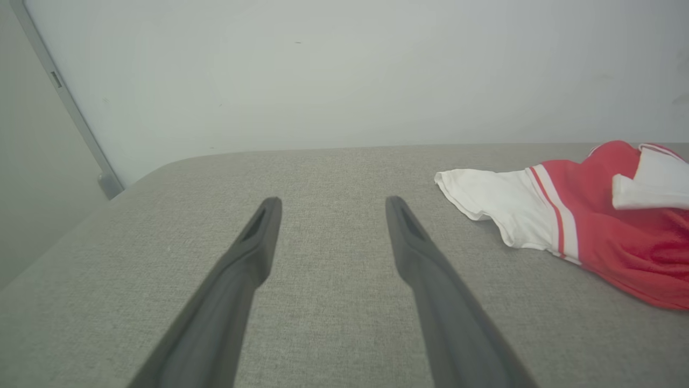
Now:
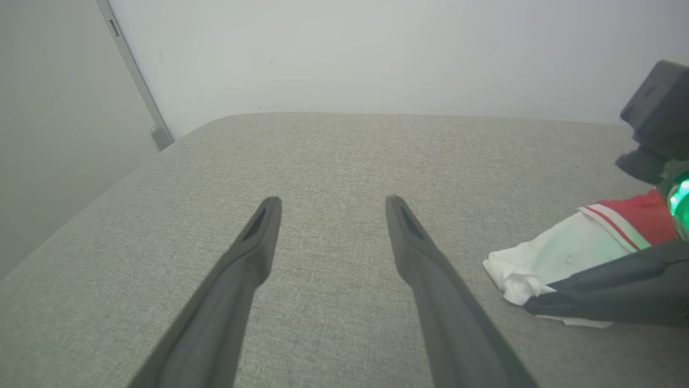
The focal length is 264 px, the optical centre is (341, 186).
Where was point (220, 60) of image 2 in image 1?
[169, 105]
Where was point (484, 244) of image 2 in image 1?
hidden
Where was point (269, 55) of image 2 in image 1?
[219, 98]
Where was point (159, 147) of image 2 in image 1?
[108, 195]
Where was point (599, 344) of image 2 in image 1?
[504, 339]
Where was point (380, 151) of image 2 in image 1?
[323, 186]
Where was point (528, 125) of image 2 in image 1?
[452, 150]
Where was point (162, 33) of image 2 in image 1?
[107, 82]
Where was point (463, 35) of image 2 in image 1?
[394, 74]
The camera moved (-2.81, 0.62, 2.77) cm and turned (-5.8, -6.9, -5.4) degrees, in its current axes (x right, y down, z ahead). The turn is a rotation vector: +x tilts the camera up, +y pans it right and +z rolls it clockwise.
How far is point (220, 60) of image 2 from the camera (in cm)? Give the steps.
In image 1: (169, 105)
Lens distortion: small
Corrected for the turn = (169, 105) rotated by (5.8, 6.9, 5.4) degrees = (215, 67)
Shift in y = 67 - 60 = 7 px, too small to triangulate
Depth: about 63.8 cm
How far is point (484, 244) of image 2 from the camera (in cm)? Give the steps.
In image 1: hidden, so can't triangulate
Depth: about 19.9 cm
